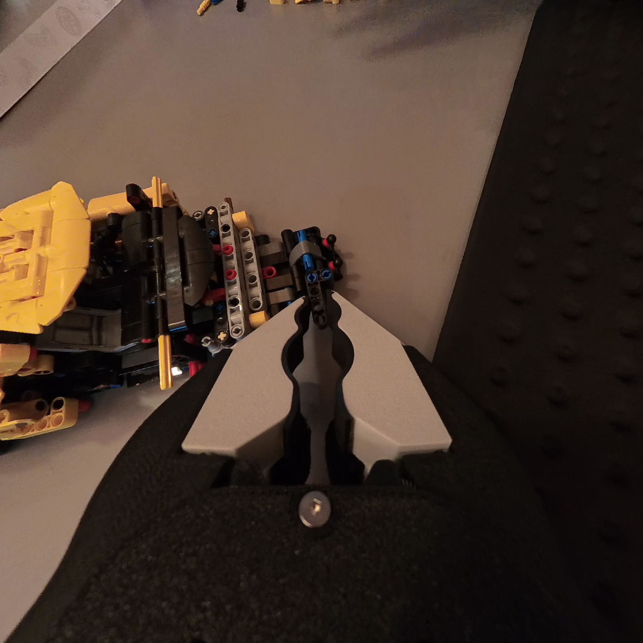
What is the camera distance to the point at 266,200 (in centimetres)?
19.4

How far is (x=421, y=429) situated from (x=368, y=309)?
3.90 inches

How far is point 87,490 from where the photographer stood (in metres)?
0.144

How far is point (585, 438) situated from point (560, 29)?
0.931ft

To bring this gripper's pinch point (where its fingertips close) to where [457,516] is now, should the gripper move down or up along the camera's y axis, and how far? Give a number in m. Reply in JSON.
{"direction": "down", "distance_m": 0.050}

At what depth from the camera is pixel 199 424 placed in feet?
0.226

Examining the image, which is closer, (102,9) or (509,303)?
(509,303)

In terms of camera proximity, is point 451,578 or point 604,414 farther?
point 604,414

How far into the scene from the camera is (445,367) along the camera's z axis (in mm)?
135

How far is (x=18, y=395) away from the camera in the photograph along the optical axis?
0.437 ft

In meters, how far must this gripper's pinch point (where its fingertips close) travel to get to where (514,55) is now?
0.259

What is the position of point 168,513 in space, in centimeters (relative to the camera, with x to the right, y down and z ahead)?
(-2.8, 3.5, 4.9)

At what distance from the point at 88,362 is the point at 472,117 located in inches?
11.52

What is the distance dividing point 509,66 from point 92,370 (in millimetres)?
357

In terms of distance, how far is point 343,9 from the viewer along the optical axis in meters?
0.257

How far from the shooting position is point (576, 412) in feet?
0.382

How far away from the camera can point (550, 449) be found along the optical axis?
0.113 metres

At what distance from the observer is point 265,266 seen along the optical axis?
0.162 m

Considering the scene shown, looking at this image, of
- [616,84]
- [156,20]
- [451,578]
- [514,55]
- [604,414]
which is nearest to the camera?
[451,578]

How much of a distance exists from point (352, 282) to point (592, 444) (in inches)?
5.21

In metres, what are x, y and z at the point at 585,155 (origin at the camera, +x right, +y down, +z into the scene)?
(0.154, -0.097, 0.157)

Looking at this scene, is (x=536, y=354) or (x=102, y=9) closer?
(x=536, y=354)

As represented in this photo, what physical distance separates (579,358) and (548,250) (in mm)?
57

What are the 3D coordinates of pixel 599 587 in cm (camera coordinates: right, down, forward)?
(10.1, 9.6, 9.8)

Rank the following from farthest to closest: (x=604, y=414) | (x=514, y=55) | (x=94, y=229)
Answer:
(x=514, y=55) > (x=94, y=229) > (x=604, y=414)

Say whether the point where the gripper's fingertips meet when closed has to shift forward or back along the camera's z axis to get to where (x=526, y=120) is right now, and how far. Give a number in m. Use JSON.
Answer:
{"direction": "forward", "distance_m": 0.023}

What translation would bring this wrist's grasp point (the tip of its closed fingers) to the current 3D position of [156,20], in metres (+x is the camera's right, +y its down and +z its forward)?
(-0.172, -0.298, 0.127)
